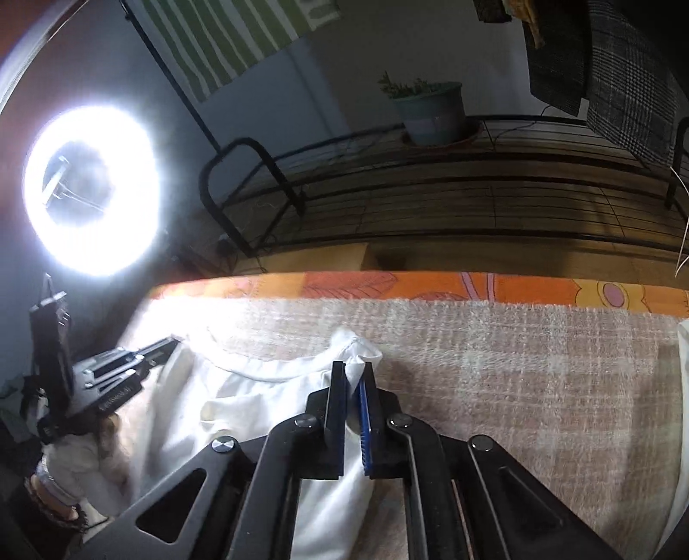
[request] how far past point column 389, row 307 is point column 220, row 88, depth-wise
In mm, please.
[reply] About 256 mm.
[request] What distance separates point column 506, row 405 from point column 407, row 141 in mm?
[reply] About 530 mm.
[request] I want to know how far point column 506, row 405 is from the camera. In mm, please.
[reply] About 107 mm.
